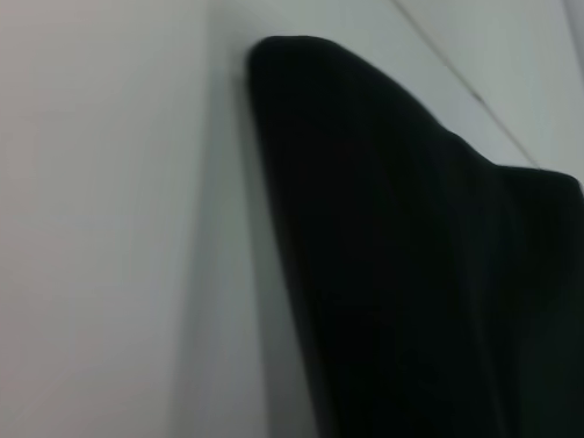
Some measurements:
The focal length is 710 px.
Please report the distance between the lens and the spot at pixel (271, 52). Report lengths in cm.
Maybe 23.3 centimeters.
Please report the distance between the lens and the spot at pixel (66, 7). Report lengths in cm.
Maybe 16.9 centimeters.
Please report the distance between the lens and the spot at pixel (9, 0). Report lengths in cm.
Maybe 15.5 centimeters.
